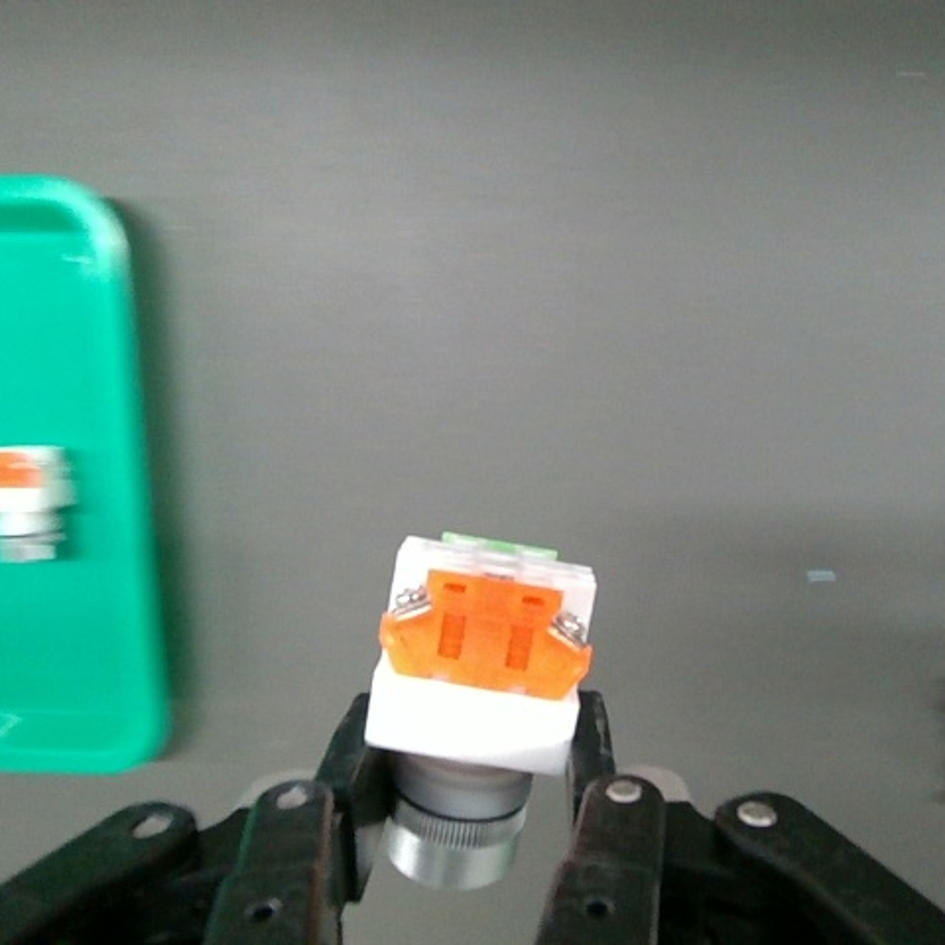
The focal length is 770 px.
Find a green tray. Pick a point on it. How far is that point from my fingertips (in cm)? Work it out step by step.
Where the fingertips would meet: at (479, 769), depth ≈ 16.4 cm
Green tray: at (24, 664), depth ≈ 46.2 cm
Ahead = object depth - fingertip depth = 46.2 - 16.4 = 29.8 cm
Right of the fingertips ≈ -29.7 cm
Down from the fingertips ≈ 5.0 cm
Total distance = √(ahead² + right² + down²) = √(29.8² + (-29.7)² + 5.0²) = 42.4 cm
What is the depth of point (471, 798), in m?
0.141
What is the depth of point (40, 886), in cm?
9.7
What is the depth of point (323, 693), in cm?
45.3
